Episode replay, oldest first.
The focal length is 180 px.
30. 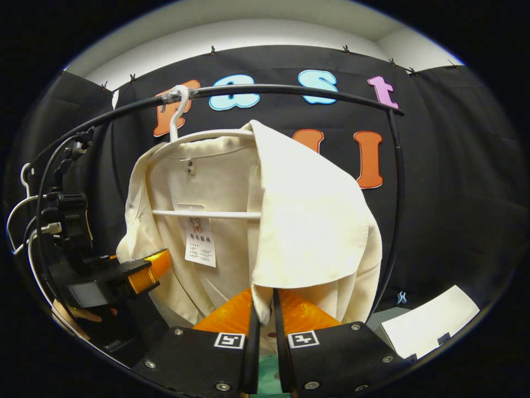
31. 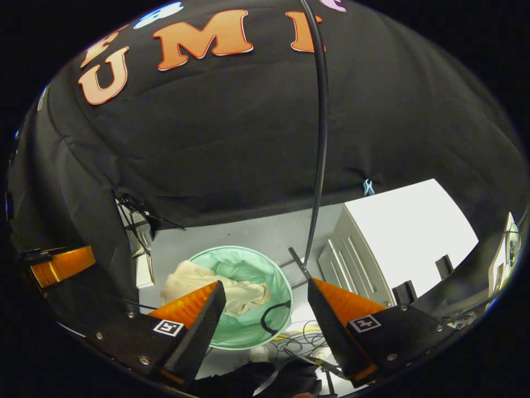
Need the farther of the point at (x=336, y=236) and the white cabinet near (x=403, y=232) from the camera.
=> The point at (x=336, y=236)
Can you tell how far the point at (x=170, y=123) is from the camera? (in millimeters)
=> About 638mm
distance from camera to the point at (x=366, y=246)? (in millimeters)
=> About 454mm
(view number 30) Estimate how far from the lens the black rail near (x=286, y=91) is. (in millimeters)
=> About 220mm
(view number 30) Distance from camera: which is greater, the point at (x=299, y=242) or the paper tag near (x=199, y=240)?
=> The paper tag near (x=199, y=240)
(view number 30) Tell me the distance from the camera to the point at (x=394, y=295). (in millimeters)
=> About 933mm
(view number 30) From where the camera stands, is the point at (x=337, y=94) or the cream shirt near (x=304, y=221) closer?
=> The cream shirt near (x=304, y=221)
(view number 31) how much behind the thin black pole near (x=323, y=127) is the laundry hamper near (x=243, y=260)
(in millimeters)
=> About 282mm
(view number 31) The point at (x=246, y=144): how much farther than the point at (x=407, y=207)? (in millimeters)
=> About 308mm
